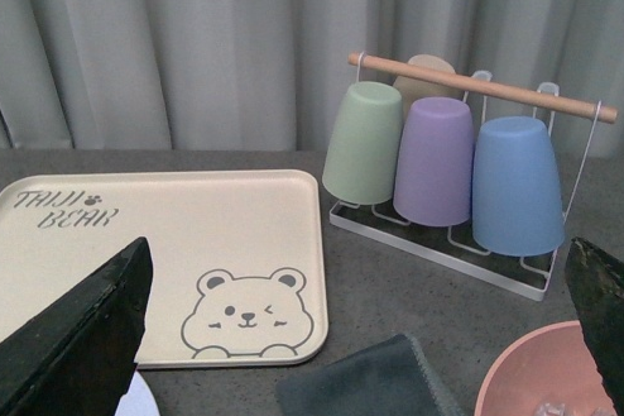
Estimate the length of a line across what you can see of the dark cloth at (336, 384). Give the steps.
Physical span ≈ 12.6 cm
Edges: (277, 384), (444, 384)
Span in the image = 444 − 277 = 167 px
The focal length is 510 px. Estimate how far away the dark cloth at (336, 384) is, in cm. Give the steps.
Distance = focal length × physical span ÷ span in the image = 510 × 12.6 ÷ 167 = 38.5 cm
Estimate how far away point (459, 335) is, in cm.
43.1
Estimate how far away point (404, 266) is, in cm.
50.5
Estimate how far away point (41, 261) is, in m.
0.52
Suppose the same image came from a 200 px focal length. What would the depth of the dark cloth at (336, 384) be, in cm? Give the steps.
Distance = focal length × physical span ÷ span in the image = 200 × 12.6 ÷ 167 = 15.1 cm
